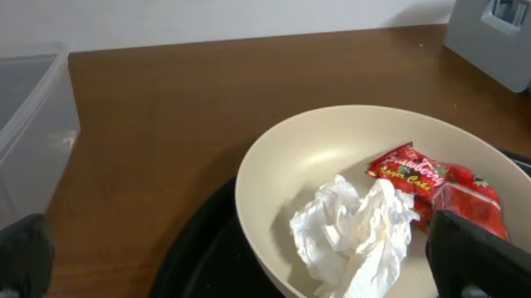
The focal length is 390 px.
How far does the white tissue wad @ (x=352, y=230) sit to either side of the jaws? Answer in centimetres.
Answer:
6.9 right
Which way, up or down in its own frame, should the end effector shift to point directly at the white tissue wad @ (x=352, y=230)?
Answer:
down
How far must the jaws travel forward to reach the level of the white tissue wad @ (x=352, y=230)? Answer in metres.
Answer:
0.109
